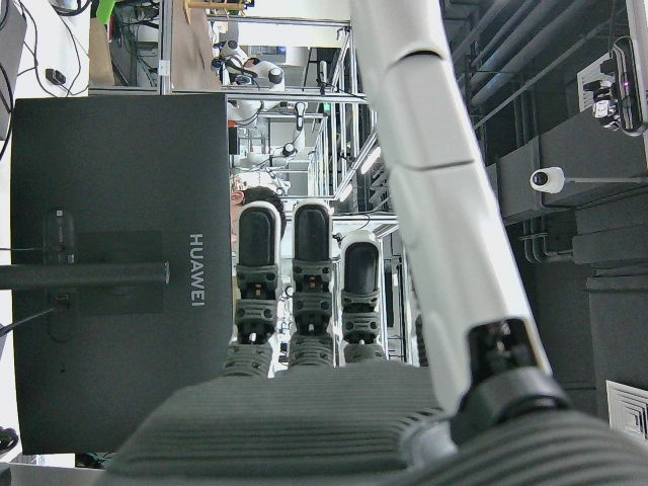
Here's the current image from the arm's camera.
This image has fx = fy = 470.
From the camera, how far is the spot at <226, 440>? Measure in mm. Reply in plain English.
The range from the camera to the spot at <226, 440> is 105 mm.
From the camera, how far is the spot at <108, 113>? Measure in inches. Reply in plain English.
In this image, the depth of the spot at <108, 113> is roughly 27.6 in.
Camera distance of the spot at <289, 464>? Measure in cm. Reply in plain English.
Along the camera's viewing axis, the spot at <289, 464> is 10.1 cm out.
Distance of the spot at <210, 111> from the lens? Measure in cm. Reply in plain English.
The spot at <210, 111> sits 71.4 cm from the camera.
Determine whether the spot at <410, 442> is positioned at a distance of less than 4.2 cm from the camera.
No
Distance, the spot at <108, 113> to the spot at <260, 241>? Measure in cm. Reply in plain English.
The vector from the spot at <108, 113> to the spot at <260, 241> has a length of 61.3 cm.
